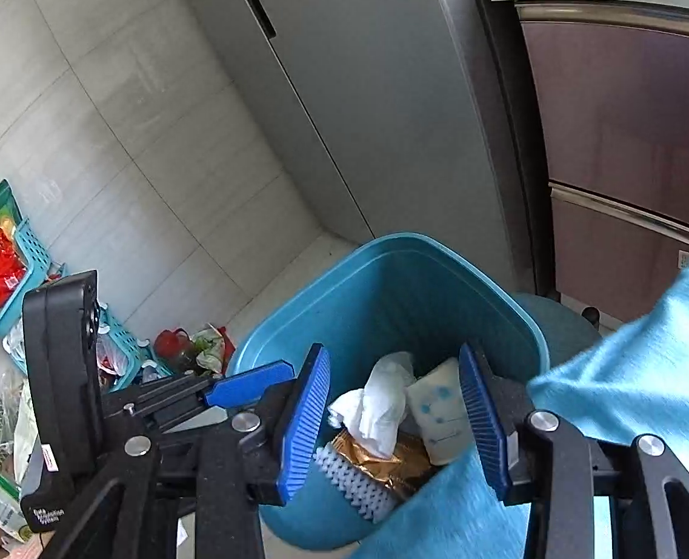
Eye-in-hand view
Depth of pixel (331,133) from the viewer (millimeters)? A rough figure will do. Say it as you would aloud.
eight hundred sixty-eight millimetres
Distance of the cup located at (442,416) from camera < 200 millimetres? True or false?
false
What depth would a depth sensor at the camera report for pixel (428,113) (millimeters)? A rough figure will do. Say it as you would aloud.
five hundred sixty-three millimetres
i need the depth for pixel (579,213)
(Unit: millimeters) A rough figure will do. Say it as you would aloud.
five hundred fifty-nine millimetres
